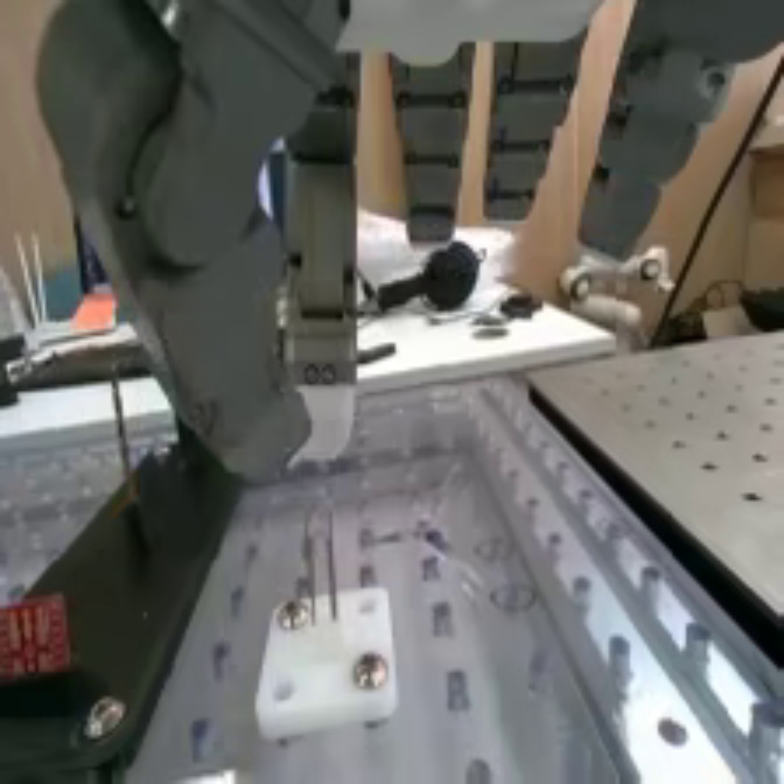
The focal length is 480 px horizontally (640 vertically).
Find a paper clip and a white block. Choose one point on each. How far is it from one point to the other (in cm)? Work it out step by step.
Paper clip: pixel (334, 568), depth ≈ 18.1 cm
White block: pixel (302, 694), depth ≈ 13.4 cm
Difference across the image ≈ 1.4 cm
Depth difference = 18.1 - 13.4 = 4.7 cm
Total distance = √(difference across the image² + depth difference²) = √(1.4² + 4.7²) = 4.9 cm
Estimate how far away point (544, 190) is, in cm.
249.3
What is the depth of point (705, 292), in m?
2.860
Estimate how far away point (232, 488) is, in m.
0.248
